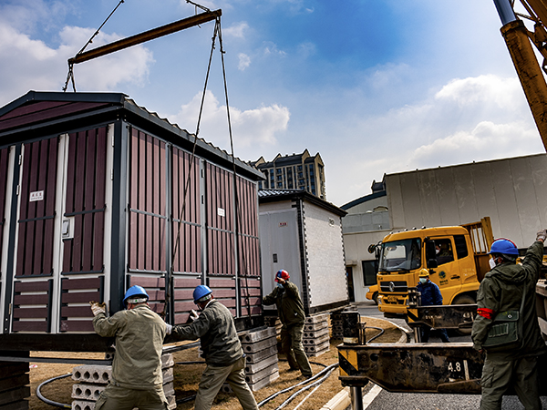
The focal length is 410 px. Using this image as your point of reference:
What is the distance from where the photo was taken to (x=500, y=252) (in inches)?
178

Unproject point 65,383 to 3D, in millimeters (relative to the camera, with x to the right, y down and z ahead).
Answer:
(-4416, 3780, 8412)

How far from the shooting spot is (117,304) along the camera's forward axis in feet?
17.2

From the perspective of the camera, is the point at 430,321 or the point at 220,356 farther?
the point at 430,321

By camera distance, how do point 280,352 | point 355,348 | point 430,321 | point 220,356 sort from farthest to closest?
1. point 280,352
2. point 430,321
3. point 220,356
4. point 355,348

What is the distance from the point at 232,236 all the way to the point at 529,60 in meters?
6.11

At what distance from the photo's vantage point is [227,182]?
883cm

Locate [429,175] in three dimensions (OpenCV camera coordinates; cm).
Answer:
(919, -175, 2519)

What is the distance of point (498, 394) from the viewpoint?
13.3 feet

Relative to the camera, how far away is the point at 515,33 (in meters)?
7.18

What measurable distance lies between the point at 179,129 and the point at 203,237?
6.61 ft

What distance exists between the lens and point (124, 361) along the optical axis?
4.50m

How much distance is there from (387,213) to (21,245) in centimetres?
2796

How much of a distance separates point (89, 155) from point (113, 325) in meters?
2.64

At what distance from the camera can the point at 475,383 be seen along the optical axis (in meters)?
4.23

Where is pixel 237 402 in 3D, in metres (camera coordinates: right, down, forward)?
(-0.62, 3.34, 6.94)

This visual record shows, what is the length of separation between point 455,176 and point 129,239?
894 inches

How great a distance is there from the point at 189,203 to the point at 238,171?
2344 millimetres

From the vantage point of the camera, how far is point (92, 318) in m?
5.36

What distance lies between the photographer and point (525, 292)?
167 inches

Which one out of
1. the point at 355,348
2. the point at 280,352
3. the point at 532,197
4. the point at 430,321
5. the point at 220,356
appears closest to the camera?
the point at 355,348

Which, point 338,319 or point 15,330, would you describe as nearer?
point 15,330
